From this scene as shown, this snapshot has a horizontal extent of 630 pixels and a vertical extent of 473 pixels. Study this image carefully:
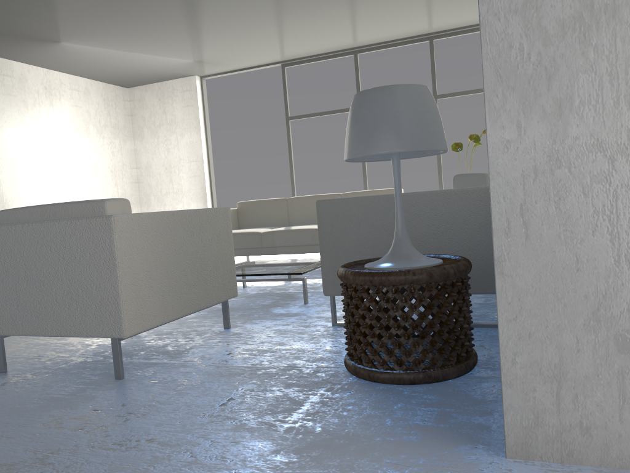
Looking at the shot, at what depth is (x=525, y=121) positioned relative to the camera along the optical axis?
1.10 m

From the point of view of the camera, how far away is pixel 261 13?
17.9 feet

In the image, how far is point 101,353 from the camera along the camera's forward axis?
239 cm

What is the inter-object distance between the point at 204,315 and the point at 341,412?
1731 millimetres

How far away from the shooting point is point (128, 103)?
8117mm

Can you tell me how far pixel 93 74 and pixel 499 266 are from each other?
726 centimetres

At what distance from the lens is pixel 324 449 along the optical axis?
1285 mm

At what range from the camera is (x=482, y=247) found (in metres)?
2.21

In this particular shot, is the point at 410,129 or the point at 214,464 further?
the point at 410,129

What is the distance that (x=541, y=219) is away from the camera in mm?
1104

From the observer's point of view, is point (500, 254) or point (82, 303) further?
point (82, 303)

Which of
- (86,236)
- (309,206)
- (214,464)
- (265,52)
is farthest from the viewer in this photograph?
(265,52)

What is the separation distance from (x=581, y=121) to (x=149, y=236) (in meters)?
1.54

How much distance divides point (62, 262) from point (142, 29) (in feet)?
14.3

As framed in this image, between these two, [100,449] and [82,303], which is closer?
[100,449]

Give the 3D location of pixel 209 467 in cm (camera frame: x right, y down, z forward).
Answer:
(-24, 52, 124)

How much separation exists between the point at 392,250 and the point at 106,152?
6.73 m

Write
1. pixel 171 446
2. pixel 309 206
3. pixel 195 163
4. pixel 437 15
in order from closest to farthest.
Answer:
pixel 171 446 < pixel 309 206 < pixel 437 15 < pixel 195 163

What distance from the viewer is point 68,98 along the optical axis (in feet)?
23.2

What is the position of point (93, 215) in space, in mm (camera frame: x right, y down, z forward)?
(-815, -76, 2012)

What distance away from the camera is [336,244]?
2445 mm

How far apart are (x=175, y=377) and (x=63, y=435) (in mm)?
488

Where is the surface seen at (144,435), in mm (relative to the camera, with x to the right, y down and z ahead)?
(-455, 529, 1453)
